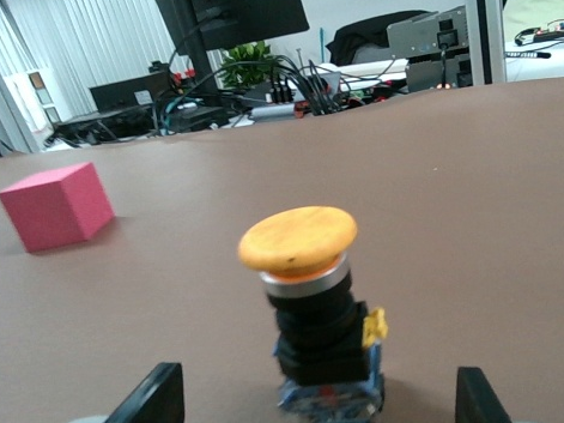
Input: According to the camera on the gripper, do we move up or down to point at the red cube?
Output: up
Input: lateral delta fingertips to the red cube
Use centimetres. Roughly is fine. Say it as you would aloud.
Output: twenty-four centimetres to the left
Input: Estimate how far from the lens the red cube is. Use centimetres. Roughly is fine. Say it as you would aloud.
Output: forty centimetres
